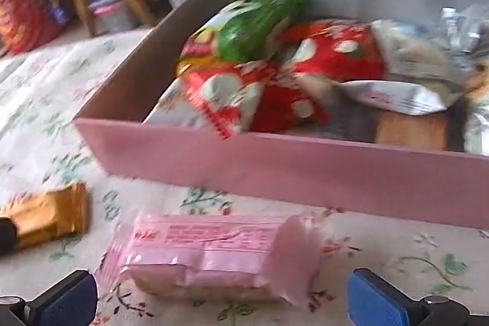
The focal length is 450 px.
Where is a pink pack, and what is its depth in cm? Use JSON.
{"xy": [215, 253], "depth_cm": 18.4}
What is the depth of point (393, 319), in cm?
9.6
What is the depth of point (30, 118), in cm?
36.3
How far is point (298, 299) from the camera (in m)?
0.184
